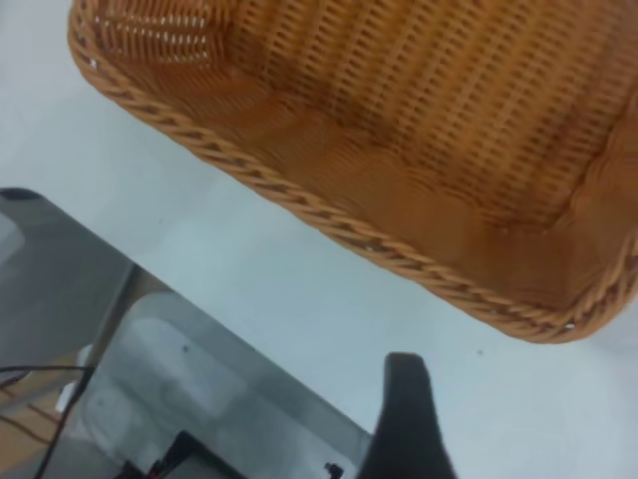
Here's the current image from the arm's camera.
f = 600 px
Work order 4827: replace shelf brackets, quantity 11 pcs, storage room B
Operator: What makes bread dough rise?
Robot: Yeast
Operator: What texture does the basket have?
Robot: It has a ribbed, woven texture with a braided-looking rim.
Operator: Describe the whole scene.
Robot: An empty-looking brown woven basket sits on a pale white surface, partly cut off by the frame. A blurry dark shape sticks up from the bottom edge. Past the edge of the surface, at the lower left, there are grey objects and dark cables.
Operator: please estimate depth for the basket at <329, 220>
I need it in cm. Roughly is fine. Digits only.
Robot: 29
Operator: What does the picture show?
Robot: It shows a brown woven basket on a white surface, with grey objects and cables off to the lower left.
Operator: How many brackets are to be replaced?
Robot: 11 pcs
